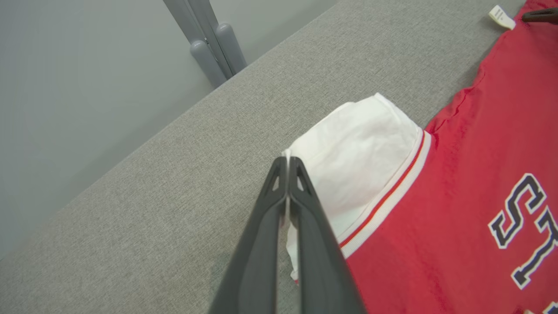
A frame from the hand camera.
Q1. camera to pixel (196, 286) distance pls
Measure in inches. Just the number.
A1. 6.7

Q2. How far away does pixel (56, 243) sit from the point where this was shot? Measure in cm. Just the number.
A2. 20.6

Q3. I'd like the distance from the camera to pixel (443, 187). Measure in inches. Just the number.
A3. 6.8

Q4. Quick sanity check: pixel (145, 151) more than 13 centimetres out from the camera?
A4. Yes.

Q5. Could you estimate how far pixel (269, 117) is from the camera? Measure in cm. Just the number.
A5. 22.4

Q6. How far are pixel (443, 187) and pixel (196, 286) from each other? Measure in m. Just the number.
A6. 0.218

